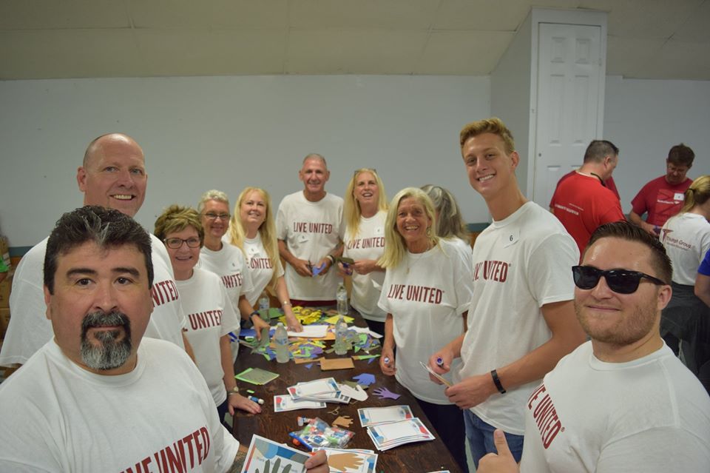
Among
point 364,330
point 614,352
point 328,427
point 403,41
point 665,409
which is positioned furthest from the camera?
point 403,41

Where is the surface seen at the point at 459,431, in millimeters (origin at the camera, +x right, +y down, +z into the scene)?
(560, 1045, 2178)

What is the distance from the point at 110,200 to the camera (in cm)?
167

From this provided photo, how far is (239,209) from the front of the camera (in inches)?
127

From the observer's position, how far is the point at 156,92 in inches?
177

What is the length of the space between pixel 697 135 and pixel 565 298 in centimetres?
579

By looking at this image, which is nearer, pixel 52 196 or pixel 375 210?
pixel 375 210

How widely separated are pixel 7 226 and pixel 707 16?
7.85m

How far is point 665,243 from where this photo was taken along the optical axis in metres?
3.22

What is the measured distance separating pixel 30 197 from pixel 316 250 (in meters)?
3.33

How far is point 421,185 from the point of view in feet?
16.4

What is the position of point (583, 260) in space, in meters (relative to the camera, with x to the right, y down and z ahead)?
(0.63, 0.07, 1.12)

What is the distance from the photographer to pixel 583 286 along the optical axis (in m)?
1.08

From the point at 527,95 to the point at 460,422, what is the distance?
10.9 ft

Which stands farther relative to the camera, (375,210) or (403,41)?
(403,41)

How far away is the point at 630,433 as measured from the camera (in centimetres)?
86

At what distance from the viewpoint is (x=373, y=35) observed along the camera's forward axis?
13.7 feet

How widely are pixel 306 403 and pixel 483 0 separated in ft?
12.8

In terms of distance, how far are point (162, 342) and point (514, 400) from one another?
133 cm

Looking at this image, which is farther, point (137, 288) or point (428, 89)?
point (428, 89)

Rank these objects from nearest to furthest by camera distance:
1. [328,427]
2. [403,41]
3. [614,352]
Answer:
[614,352], [328,427], [403,41]

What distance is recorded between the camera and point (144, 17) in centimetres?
374

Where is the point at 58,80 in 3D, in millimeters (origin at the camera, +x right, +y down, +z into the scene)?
(-3176, -1669, 4352)
